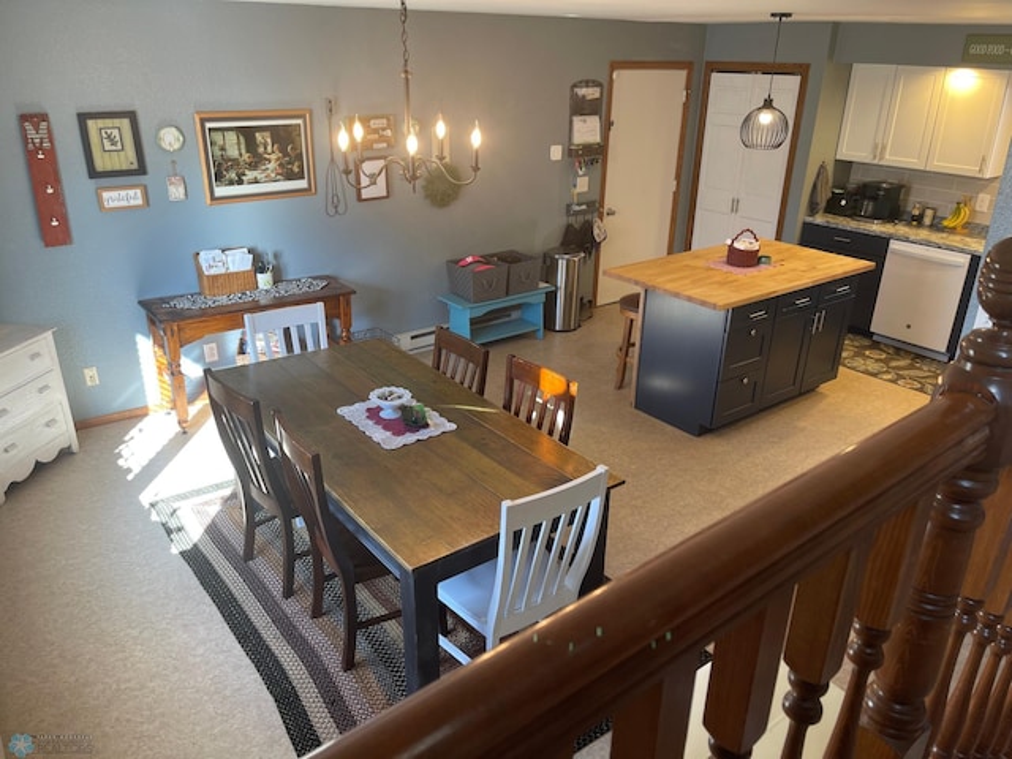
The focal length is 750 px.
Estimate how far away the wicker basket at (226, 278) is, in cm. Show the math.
Opposite edges: (196, 274), (255, 274)
Physical size ≈ 35.4 cm
Size in the image = 255 − 196 = 59 px
Depth = focal length × physical size / size in the image = 750 × 35.4 / 59 = 450.0 cm
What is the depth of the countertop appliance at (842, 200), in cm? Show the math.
Opposite edges: (824, 204), (857, 204)
Physical size ≈ 26.7 cm
Size in the image = 857 − 824 = 33 px
Depth = focal length × physical size / size in the image = 750 × 26.7 / 33 = 606.8 cm
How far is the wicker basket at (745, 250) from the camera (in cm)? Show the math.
Opposite edges: (744, 228), (744, 268)
Physical size ≈ 24.6 cm
Size in the image = 268 − 228 = 40 px
Depth = focal length × physical size / size in the image = 750 × 24.6 / 40 = 461.2 cm
